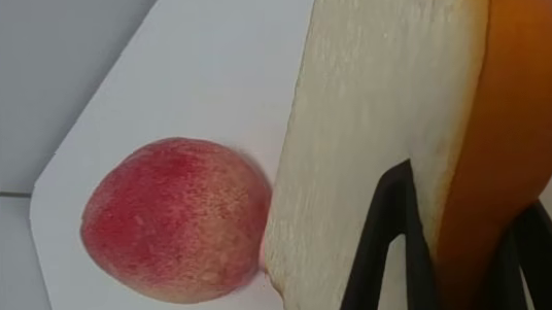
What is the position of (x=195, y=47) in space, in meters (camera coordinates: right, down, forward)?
(-0.043, -0.060, 0.392)

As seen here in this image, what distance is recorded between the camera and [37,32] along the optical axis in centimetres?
41.7

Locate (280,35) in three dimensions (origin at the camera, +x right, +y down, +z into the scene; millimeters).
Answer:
(4, -59, 338)

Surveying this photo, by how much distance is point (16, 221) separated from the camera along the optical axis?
20.11 inches

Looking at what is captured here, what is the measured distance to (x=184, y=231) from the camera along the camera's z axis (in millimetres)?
282

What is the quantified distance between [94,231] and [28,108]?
19.5 centimetres

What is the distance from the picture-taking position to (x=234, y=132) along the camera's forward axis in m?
0.356

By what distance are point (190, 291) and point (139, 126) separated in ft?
0.516

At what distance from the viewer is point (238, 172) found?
298mm

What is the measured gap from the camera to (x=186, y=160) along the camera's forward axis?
0.293m

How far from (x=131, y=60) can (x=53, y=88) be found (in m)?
0.055

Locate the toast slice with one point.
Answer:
(397,124)

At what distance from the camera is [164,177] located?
28.8 centimetres

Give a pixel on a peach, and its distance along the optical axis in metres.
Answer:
[176,218], 0.282 metres

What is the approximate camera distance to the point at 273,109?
33.5 cm
